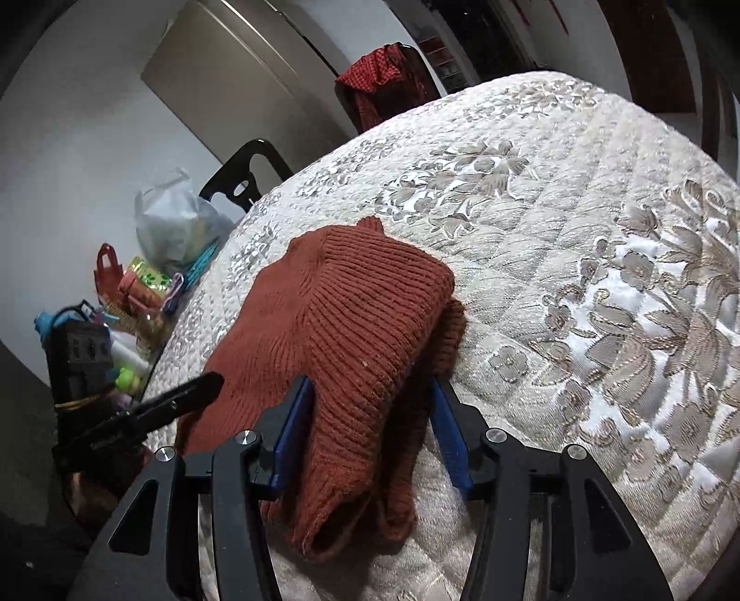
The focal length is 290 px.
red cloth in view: Yes.
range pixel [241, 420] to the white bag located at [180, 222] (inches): 36
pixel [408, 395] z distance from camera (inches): 5
